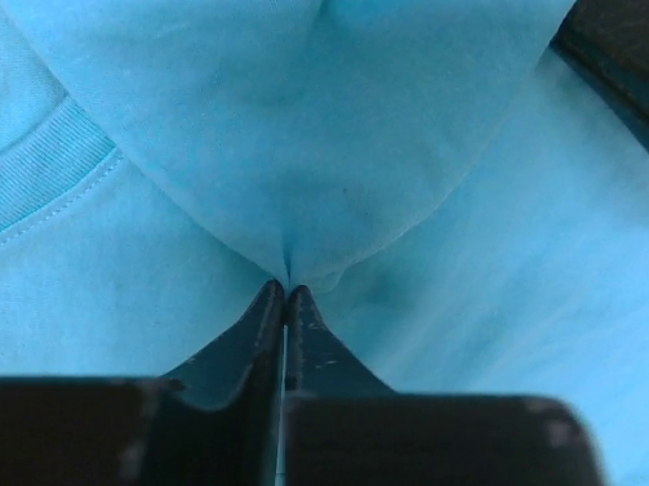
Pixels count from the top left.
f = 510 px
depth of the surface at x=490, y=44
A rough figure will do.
13 cm
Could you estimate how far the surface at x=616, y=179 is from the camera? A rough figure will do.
18 cm
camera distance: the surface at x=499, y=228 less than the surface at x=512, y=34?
Nope
